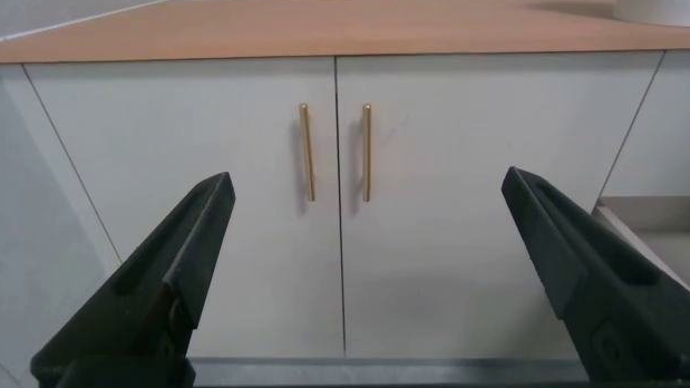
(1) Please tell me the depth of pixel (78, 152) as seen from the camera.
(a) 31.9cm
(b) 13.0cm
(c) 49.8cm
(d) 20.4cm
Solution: c
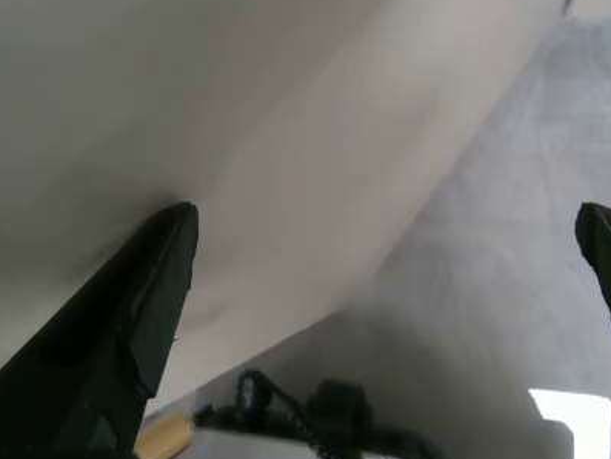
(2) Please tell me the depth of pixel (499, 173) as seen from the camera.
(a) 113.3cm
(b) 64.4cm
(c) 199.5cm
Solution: b
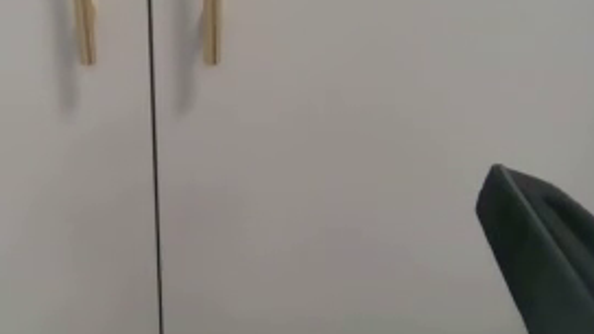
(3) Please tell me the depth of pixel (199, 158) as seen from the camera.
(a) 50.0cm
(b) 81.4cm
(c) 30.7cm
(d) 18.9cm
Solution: a
